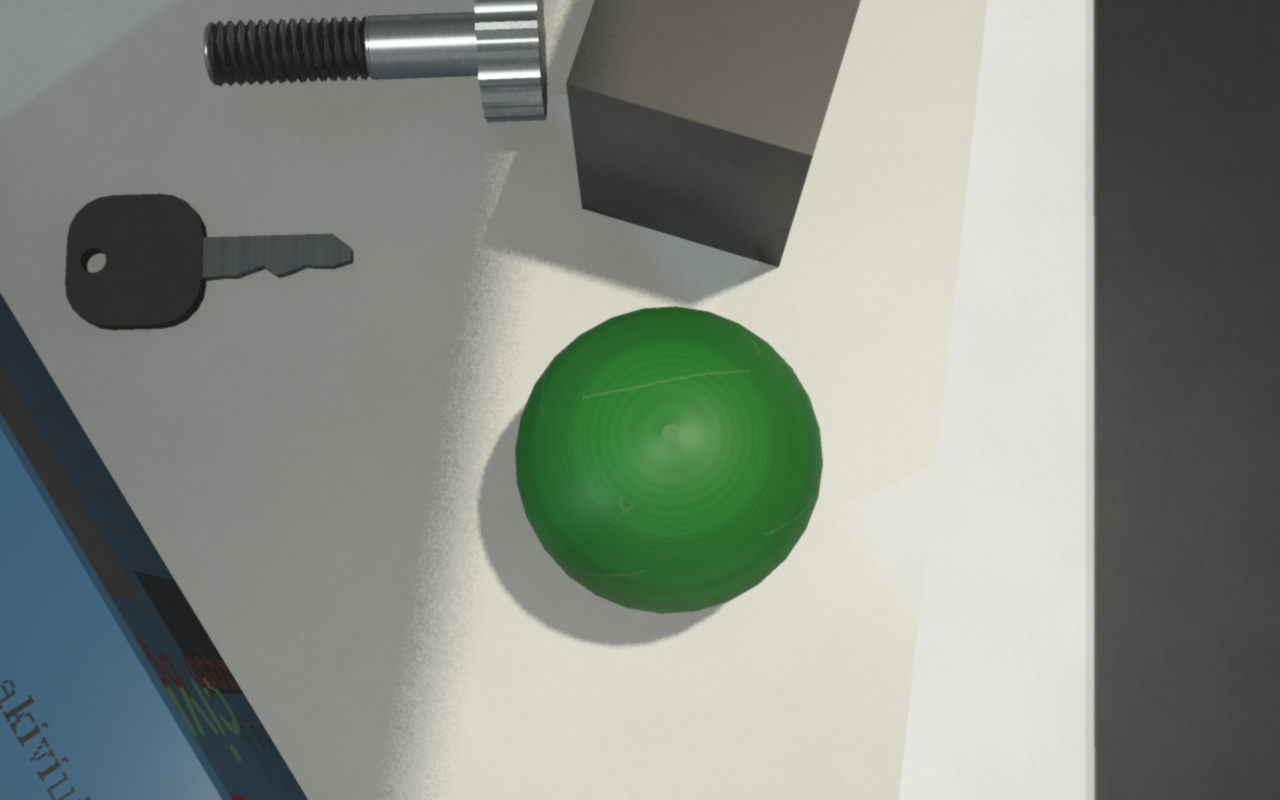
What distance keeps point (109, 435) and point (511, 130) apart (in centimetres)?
7.9

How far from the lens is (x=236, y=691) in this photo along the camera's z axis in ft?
0.739

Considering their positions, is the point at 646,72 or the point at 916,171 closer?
the point at 646,72

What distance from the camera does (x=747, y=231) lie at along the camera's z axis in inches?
9.05

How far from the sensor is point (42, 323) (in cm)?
24.1

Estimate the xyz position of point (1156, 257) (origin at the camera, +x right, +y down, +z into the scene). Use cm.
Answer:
(42.0, -11.6, 124.5)

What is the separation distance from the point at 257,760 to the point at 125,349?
70 millimetres

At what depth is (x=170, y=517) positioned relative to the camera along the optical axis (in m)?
0.235

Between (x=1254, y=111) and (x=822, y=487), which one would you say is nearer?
(x=822, y=487)

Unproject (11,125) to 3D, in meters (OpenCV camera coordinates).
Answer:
(-0.101, -0.044, 0.247)

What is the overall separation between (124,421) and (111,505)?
1.9 centimetres

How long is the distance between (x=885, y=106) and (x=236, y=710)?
0.137 metres

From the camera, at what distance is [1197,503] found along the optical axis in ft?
3.956

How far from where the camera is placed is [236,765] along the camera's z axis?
7.91 inches

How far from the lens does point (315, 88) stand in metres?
0.248

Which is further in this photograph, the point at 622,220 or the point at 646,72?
the point at 622,220

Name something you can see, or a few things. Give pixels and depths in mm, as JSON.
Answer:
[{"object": "ball", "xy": [668, 459], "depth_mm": 193}, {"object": "key", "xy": [170, 260], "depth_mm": 240}]

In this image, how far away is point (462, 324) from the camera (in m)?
0.241
